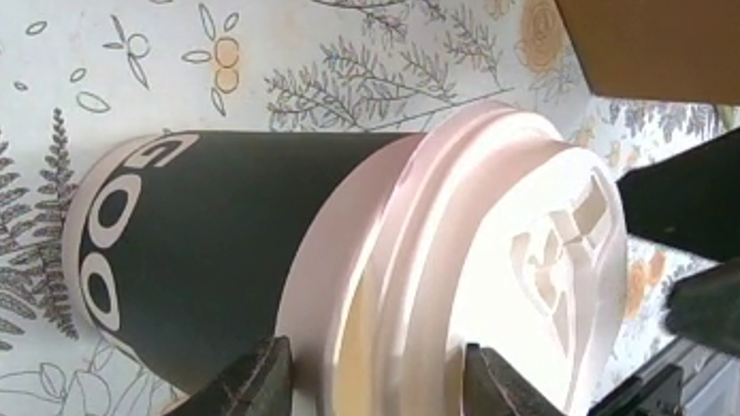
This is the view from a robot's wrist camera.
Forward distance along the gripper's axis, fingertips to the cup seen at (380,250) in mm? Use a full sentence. Along the tool axis, the cup seen at (380,250) sits beyond the tool tip by 10 millimetres.
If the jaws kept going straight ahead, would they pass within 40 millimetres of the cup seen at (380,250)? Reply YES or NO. YES.
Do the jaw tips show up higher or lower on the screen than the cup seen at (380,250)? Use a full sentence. In the 2D image, the jaw tips appear lower than the cup seen at (380,250).
